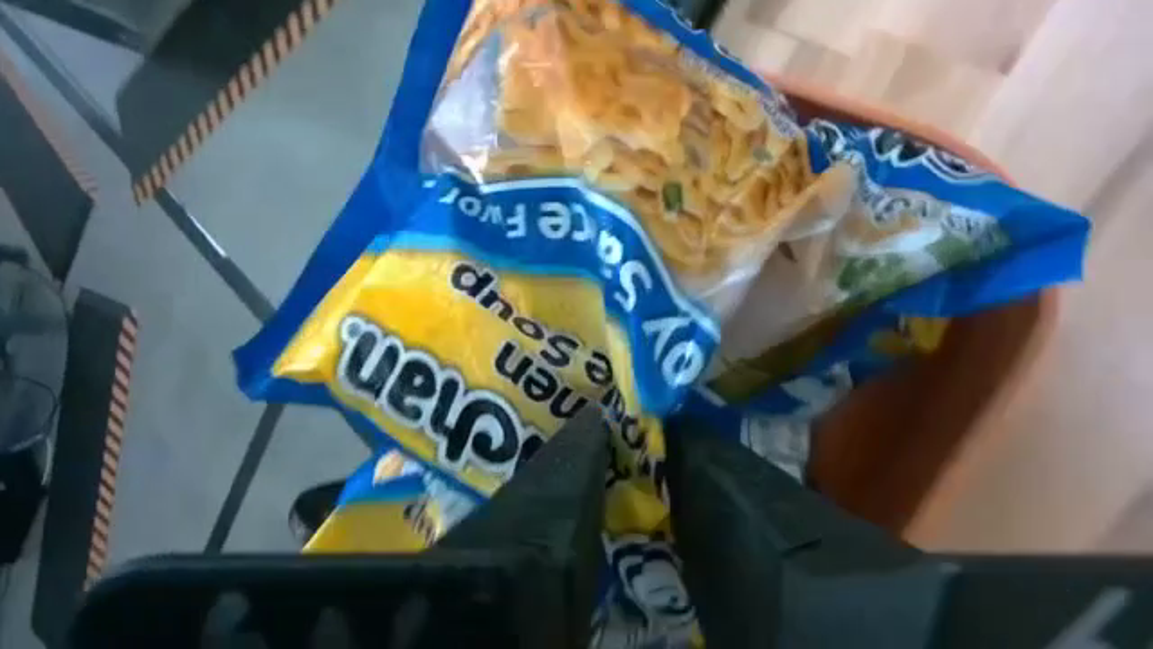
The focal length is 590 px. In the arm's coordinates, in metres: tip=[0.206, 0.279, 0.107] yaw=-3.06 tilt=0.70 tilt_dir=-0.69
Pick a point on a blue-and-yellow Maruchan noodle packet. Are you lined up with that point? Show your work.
Blue-and-yellow Maruchan noodle packet: pixel (595, 271)
Going straight down, the gripper lands at: (635, 432)
Error right in the picture ≈ -0.002 m
Error up in the picture ≈ 0.028 m
Picture right, in the arm's axes = (cos(yaw), sin(yaw)) = (cos(-3.06), sin(-3.06)) = (-0.997, -0.082)
Picture up, in the arm's axes = (-sin(yaw), cos(yaw)) = (0.082, -0.997)
Move = error right × picture right + error up × picture up = -0.002 × (-0.997, -0.082) + 0.028 × (0.082, -0.997) = (0.004, -0.028) m
New position = tip + move = (0.206, 0.279) + (0.004, -0.028) = (0.210, 0.251) m
Distance to move = √(0.004² + (-0.028)²) = 0.028 m
Lined up (within 0.02 m)? 0.028 ≥ 0.02, so no
